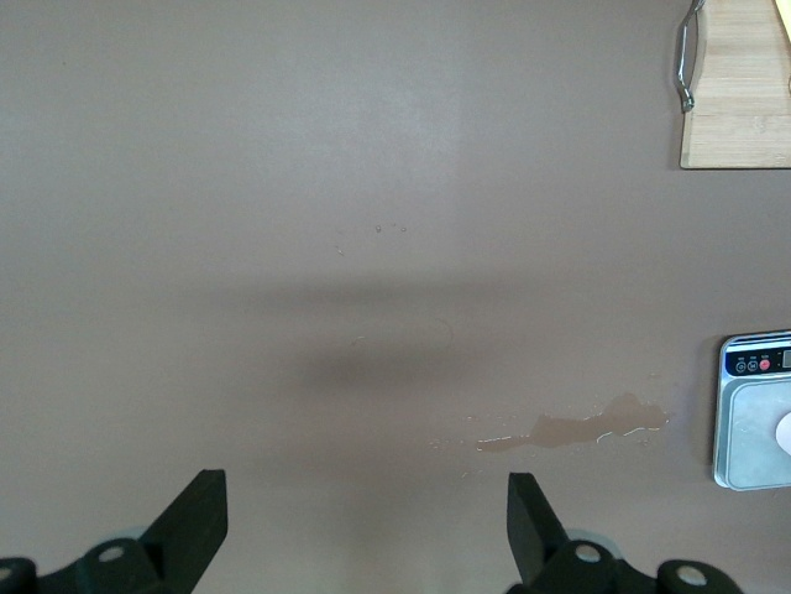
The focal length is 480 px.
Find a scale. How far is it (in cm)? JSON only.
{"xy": [754, 399], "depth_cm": 56.9}
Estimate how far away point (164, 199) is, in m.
0.520
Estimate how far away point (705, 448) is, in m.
0.618
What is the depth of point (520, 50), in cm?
50.0
